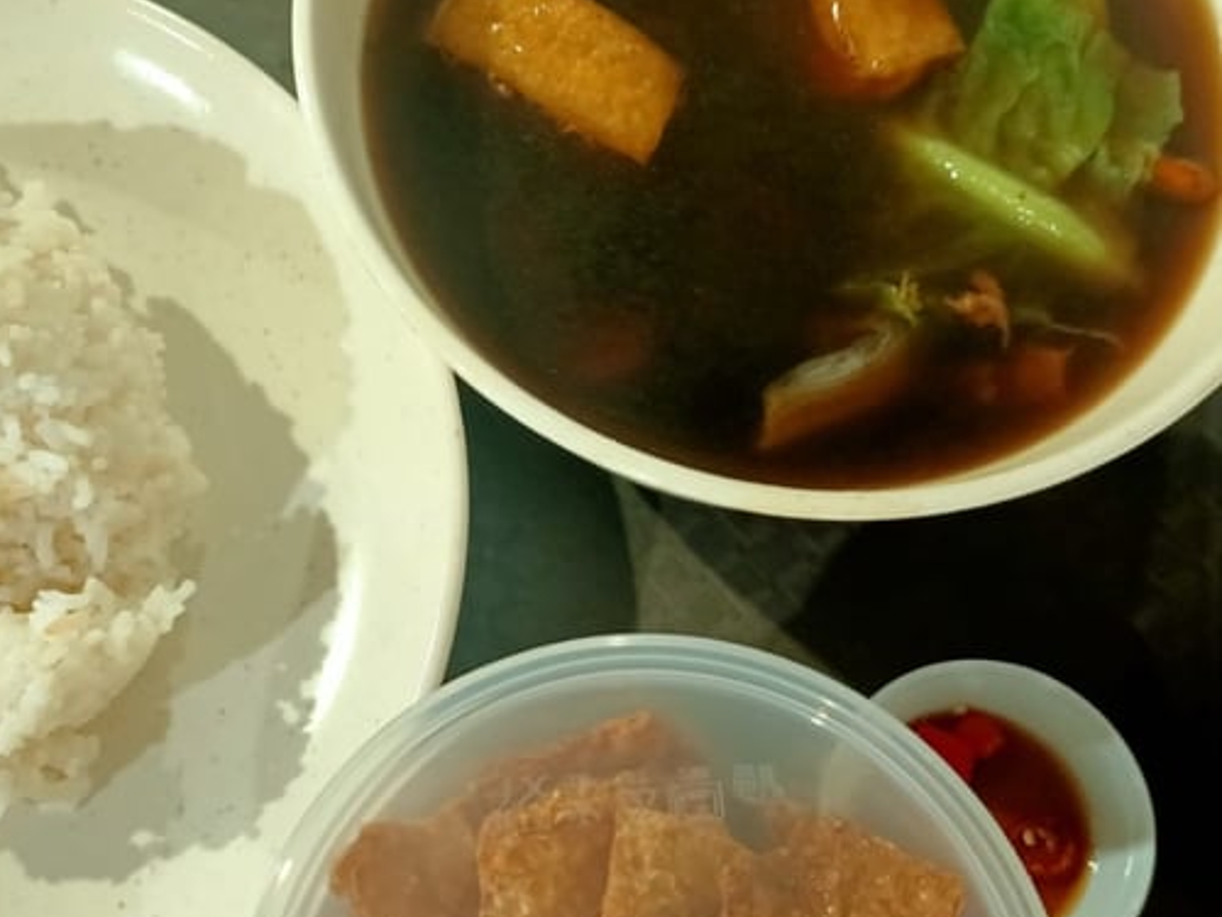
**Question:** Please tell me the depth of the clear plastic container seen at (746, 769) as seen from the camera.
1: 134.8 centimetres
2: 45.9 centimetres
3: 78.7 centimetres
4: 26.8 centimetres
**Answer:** 2: 45.9 centimetres

